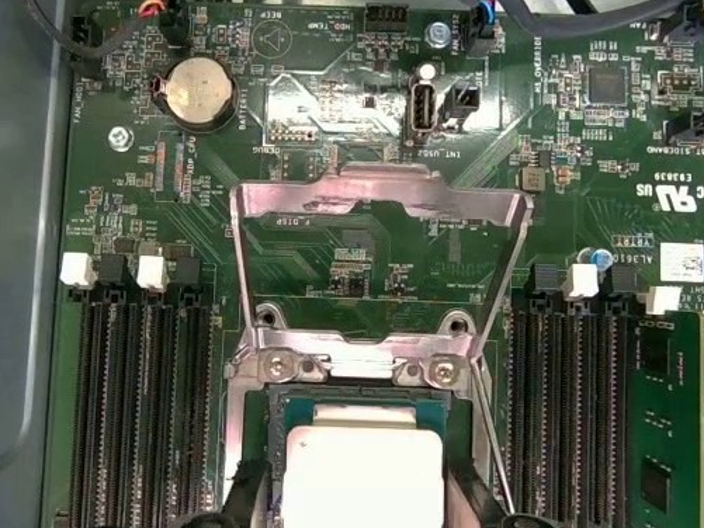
depth of the cpu at x=361, y=483
Tell me briefly.
About 14.2 cm.
What distance separates point x=419, y=315 from point x=592, y=355? Answer in a sentence.
I'd say 5.0 cm.
How far is it from point x=73, y=417 over to the cpu at x=361, y=483? Tell me briefly.
About 8.5 cm.
At what distance from the camera does point x=360, y=253 appear? Tell me briefly.
Roughly 16.5 cm.
Quick check: how far is point x=274, y=469 from point x=360, y=253? Tell me briefly.
Roughly 6.5 cm.
I'm wondering how far point x=645, y=96 is from point x=645, y=355. Tell me briefly.
Estimated: 7.8 cm.
What's the depth to point x=73, y=417? Tell me briefly.
Maybe 15.7 cm.
